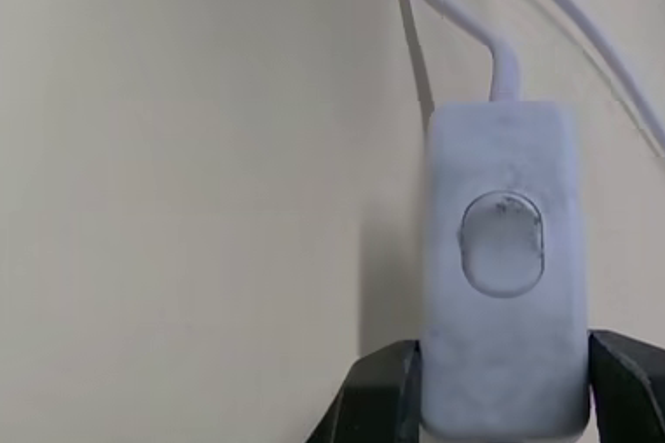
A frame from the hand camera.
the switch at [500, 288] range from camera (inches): 3.8
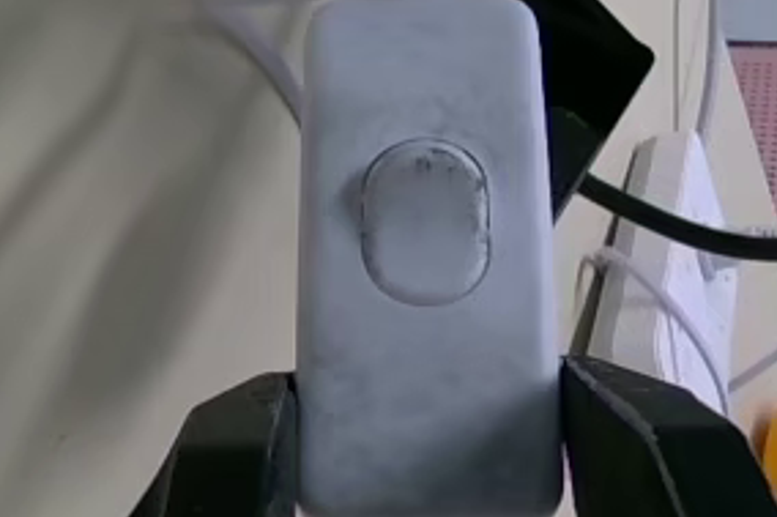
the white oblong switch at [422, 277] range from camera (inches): 3.8
